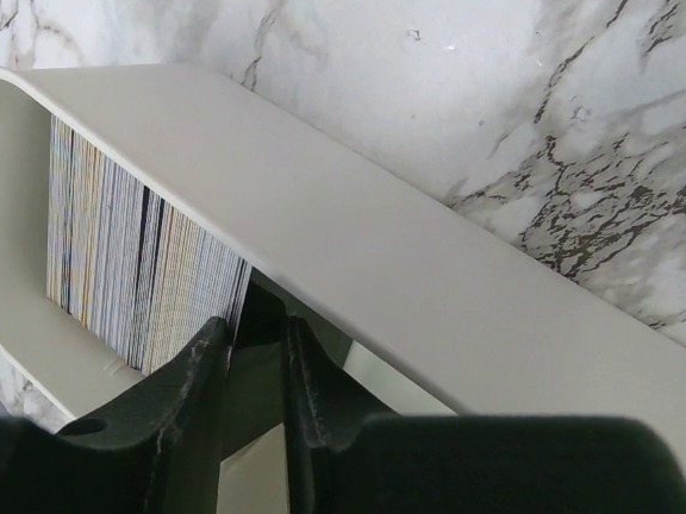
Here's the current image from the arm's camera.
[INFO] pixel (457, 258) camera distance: 133 mm
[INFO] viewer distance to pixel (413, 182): 166 mm
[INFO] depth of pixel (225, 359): 118 mm
